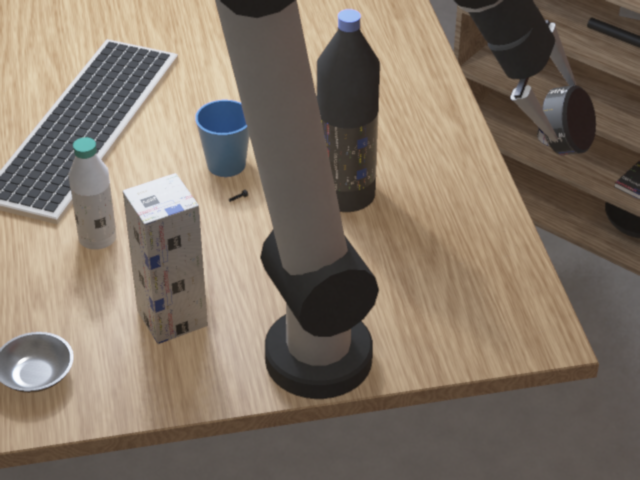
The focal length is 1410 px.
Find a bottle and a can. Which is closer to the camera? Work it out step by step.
Bottle: at (91, 197), depth ≈ 192.9 cm
Can: at (570, 119), depth ≈ 172.3 cm
Compare the depths: 172.3 < 192.9
Closer: can
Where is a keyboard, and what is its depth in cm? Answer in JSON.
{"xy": [78, 115], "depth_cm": 219.6}
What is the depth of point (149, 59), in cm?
230.7
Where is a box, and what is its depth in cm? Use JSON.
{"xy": [166, 257], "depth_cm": 176.7}
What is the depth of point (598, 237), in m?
3.385
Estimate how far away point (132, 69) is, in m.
2.286
